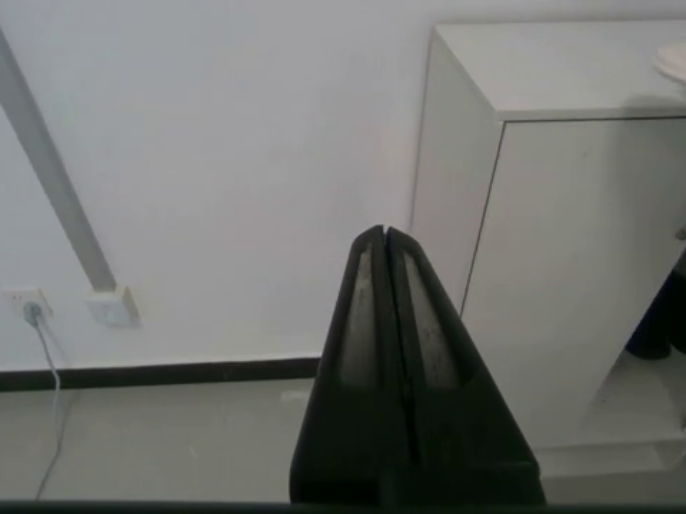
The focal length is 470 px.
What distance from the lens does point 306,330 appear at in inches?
32.94

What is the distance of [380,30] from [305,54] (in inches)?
3.45

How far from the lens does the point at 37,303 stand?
76.7 centimetres

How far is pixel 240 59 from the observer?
532 millimetres

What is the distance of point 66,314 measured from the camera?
2.582ft

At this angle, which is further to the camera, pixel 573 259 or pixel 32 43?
pixel 32 43

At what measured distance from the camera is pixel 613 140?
34.9 centimetres

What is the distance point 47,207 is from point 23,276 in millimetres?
156

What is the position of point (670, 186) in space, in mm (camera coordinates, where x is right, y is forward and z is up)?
(269, 384, 58)

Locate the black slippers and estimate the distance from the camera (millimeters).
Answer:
(670,321), 625 millimeters

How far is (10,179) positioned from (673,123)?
2.395 ft

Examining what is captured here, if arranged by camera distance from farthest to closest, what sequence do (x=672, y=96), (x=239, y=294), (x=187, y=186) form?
(x=239, y=294) > (x=187, y=186) > (x=672, y=96)

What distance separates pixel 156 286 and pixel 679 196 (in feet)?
2.253

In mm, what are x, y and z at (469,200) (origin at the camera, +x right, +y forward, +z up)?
(109, 409, 49)

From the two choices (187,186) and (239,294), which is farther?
(239,294)

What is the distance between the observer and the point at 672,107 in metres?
0.336

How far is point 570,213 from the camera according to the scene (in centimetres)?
39.1

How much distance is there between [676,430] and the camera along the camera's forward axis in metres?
0.706
